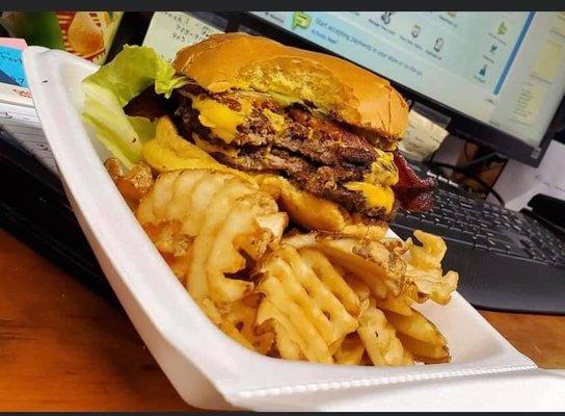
the beef patty @ (291, 150) estimated length: 4 inches
grip width for the golden fried potato @ (211, 229): 2 inches
the toasted bun @ (297, 79) maximum length: 4 inches
distance between the golden fried potato @ (211, 229) and the beef patty @ (291, 150): 3 inches
